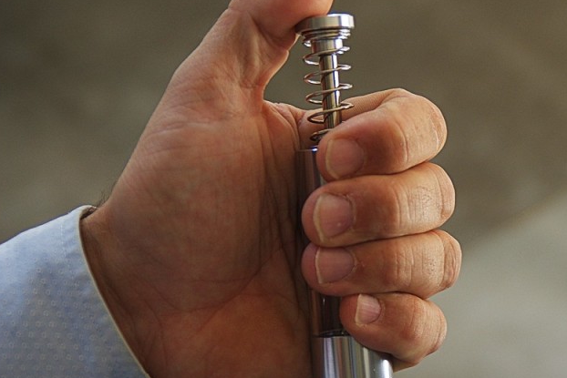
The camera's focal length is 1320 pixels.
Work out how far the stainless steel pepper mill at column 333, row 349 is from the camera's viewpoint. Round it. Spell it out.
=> forty-one centimetres
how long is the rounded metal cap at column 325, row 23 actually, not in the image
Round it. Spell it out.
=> two centimetres
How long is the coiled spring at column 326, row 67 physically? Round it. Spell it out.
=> four centimetres
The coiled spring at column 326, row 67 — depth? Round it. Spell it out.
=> forty centimetres
